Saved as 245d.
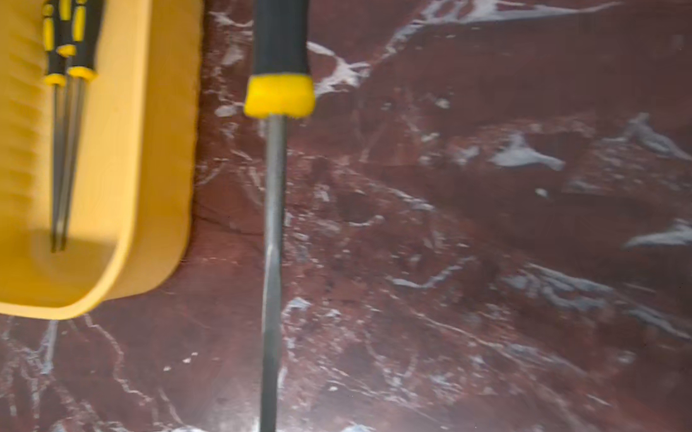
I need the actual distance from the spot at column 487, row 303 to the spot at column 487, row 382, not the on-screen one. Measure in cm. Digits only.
3.2
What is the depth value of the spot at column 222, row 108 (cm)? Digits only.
25.0
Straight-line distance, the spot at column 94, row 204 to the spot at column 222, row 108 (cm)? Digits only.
11.1
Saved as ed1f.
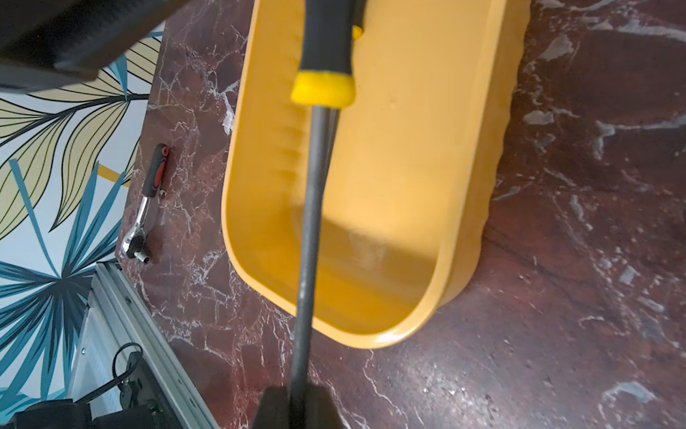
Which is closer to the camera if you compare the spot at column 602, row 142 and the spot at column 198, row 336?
spot at column 602, row 142
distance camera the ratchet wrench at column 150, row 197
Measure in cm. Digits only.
45.8
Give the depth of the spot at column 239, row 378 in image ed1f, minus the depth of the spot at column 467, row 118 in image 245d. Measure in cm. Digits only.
12.0
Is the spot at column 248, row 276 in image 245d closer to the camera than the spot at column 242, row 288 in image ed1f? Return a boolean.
true
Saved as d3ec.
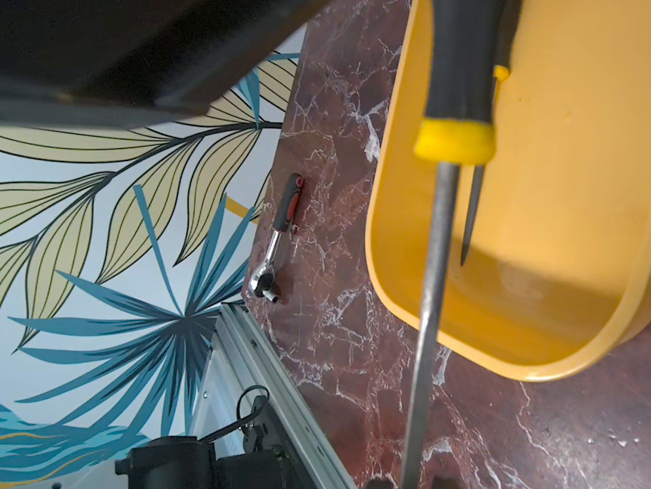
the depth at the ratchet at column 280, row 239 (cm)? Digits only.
52.5
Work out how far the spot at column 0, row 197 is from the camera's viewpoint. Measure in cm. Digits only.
53.9
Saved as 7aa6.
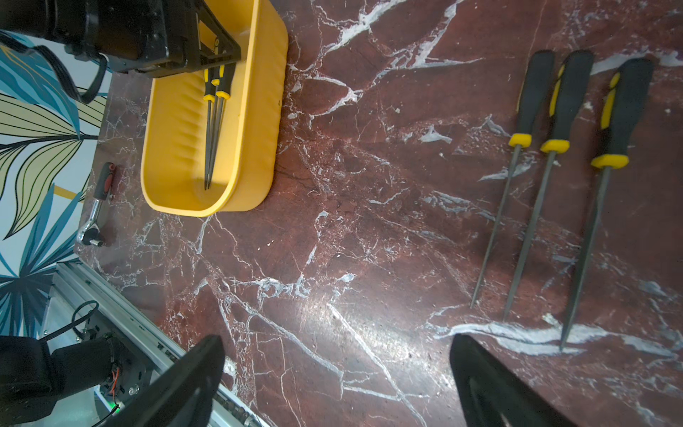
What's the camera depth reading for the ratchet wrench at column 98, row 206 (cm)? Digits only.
45.0
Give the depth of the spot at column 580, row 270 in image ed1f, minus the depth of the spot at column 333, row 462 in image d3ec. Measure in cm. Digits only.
-18.1
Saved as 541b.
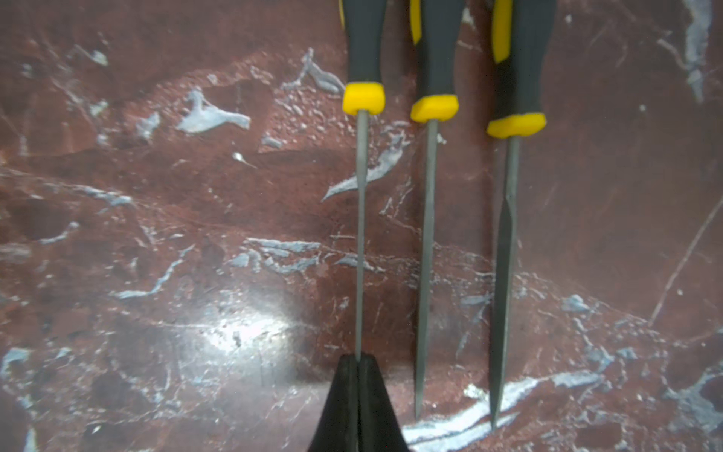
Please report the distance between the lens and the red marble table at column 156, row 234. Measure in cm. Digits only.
9.8
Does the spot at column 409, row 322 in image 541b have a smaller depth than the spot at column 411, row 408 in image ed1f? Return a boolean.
true
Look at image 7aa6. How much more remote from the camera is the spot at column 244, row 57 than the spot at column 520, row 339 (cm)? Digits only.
14.7
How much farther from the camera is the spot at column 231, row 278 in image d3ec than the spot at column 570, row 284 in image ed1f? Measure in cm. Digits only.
49.6
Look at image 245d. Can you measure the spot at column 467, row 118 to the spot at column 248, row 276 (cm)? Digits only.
13.3
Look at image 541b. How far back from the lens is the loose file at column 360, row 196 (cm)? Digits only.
9.5
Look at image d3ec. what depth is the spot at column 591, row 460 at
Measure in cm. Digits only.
17.4
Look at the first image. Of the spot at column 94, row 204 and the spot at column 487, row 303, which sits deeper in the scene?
spot at column 94, row 204
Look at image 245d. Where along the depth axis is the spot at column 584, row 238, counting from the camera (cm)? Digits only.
19.7
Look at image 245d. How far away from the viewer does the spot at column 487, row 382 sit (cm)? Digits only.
19.9
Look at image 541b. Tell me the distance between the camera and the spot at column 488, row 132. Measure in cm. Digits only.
9.2
